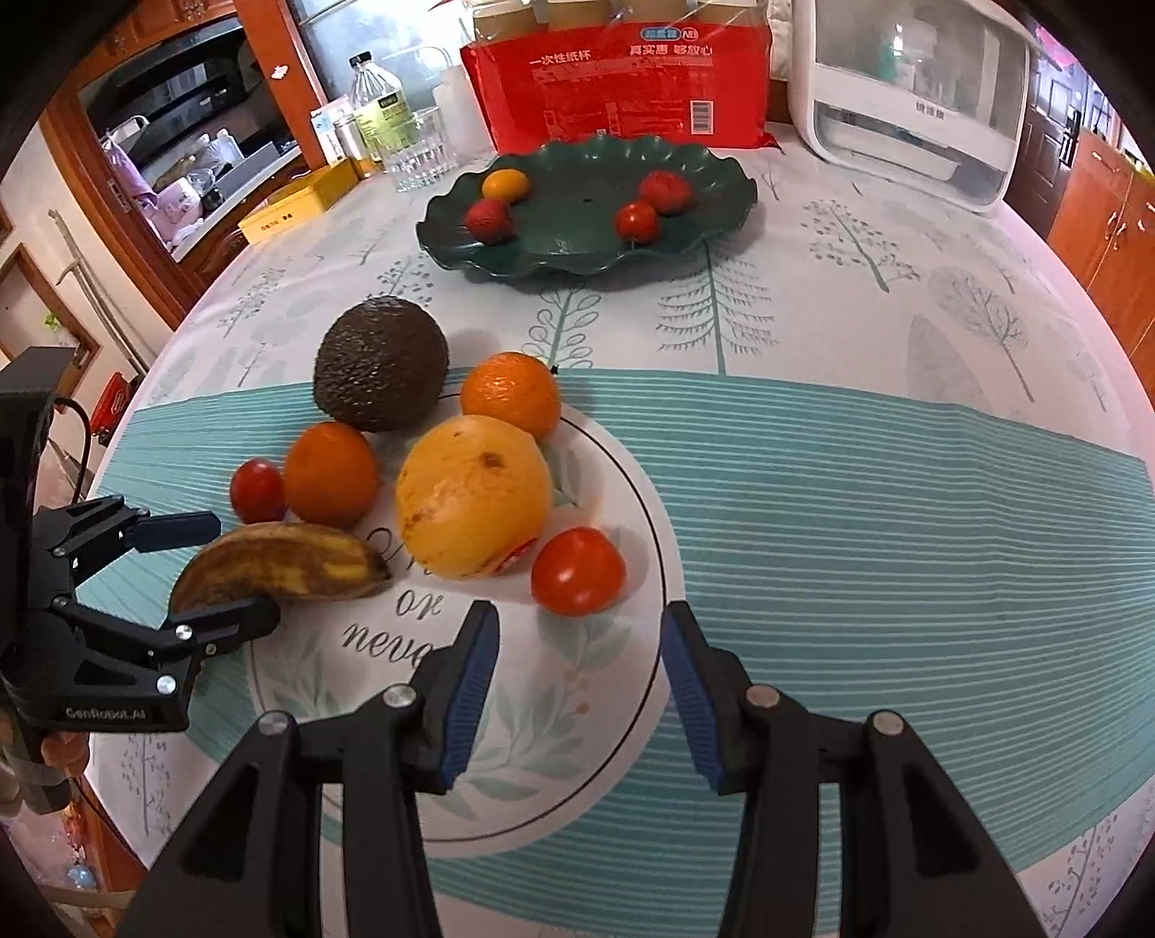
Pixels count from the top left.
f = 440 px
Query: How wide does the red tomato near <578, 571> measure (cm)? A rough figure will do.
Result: 3 cm
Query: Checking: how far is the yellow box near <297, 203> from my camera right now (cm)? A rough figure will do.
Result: 40 cm
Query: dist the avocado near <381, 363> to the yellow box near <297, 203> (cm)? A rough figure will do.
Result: 51 cm
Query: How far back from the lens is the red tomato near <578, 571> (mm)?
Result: 132 mm
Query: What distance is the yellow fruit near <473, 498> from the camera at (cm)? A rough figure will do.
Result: 12 cm
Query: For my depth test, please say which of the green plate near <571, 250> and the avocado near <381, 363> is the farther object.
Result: The green plate
